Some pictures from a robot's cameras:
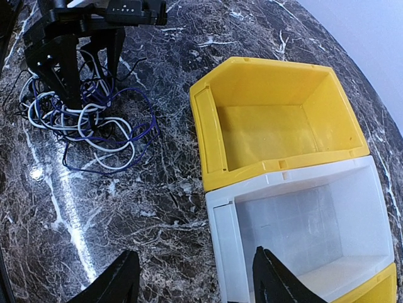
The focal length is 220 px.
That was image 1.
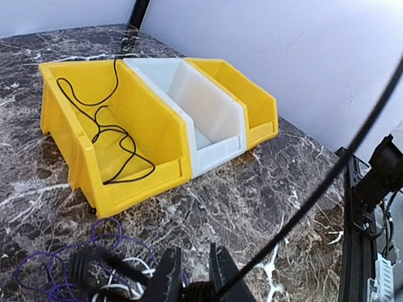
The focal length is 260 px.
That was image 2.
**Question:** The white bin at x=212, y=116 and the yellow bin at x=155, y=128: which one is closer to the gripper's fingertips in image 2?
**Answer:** yellow bin

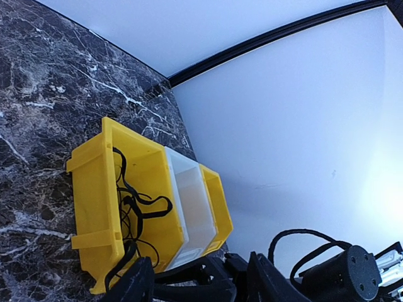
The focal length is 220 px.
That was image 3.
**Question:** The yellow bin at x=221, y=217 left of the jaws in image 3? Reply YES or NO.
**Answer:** NO.

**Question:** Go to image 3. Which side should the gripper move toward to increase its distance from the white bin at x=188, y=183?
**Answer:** right

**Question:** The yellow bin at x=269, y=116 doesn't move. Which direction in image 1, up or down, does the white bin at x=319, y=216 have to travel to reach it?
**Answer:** up

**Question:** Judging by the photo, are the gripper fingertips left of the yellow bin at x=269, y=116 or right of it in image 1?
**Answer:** left

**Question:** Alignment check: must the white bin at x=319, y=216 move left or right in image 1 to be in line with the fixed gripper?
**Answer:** left

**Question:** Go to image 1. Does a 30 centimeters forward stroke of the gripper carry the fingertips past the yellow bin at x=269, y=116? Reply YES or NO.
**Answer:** YES.

